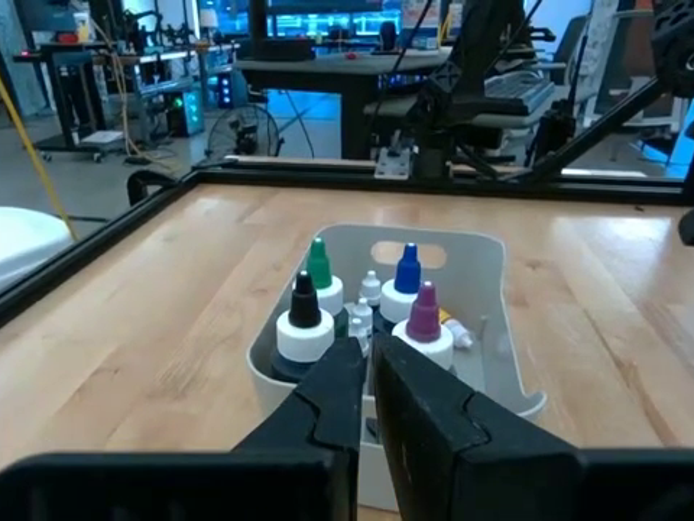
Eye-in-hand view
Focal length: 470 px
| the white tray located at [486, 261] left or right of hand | right |
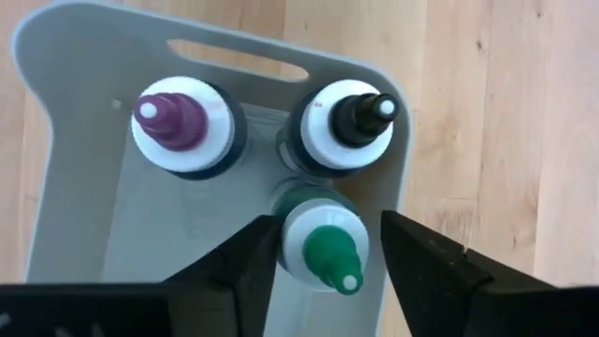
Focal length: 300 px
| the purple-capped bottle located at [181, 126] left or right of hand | left |
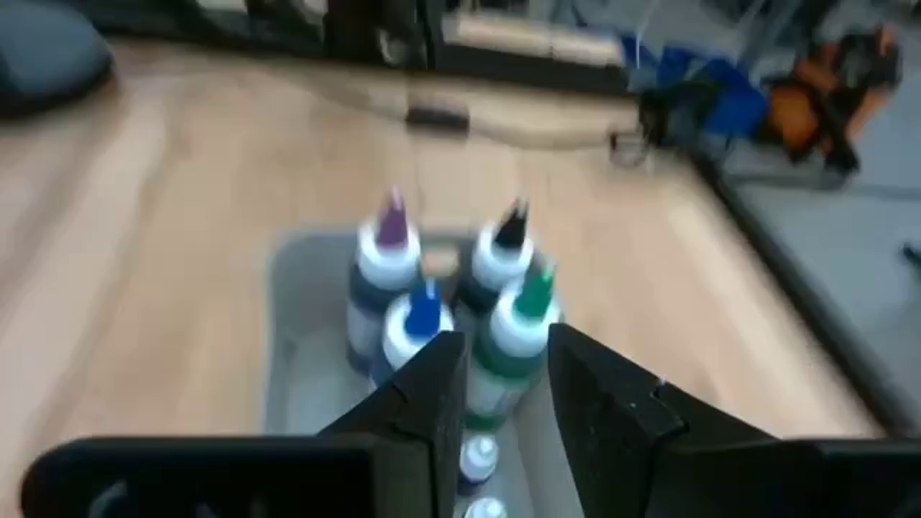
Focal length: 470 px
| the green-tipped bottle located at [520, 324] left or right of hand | right |
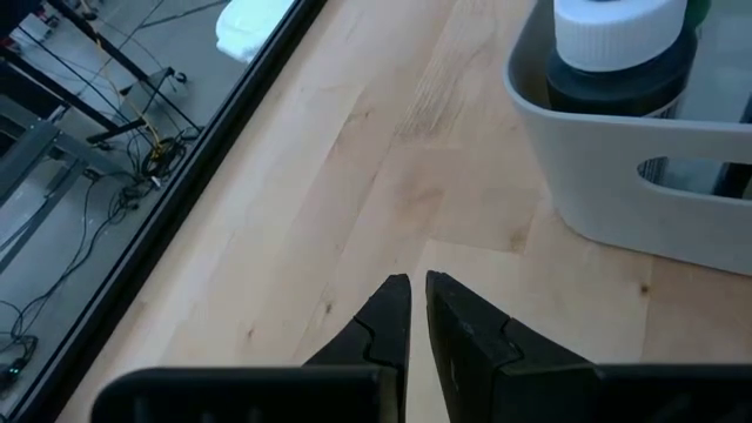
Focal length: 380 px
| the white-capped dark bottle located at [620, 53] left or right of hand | right |
